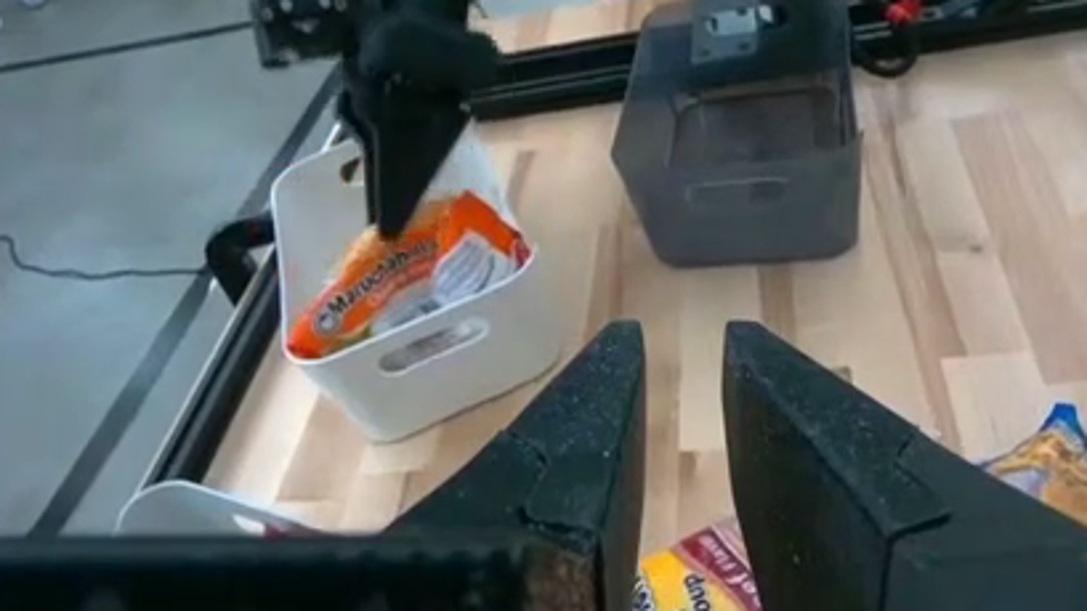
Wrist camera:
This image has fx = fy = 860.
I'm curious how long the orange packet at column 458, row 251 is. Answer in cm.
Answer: Estimated 11.2 cm.
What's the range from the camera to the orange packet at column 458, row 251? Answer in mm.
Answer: 444 mm.
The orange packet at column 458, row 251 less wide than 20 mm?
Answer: no
